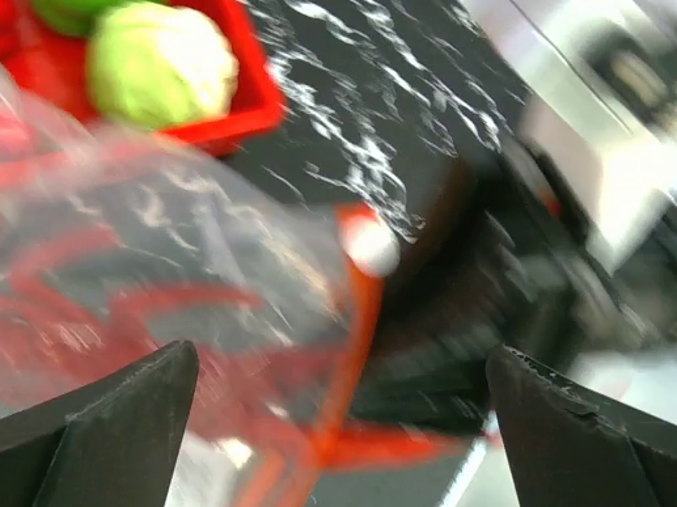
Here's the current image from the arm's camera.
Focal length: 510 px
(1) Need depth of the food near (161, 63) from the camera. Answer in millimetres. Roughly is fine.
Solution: Seen from the camera, the food near (161, 63) lies at a depth of 322 mm.
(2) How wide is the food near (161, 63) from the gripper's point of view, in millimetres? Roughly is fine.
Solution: The real width of the food near (161, 63) is roughly 98 mm.
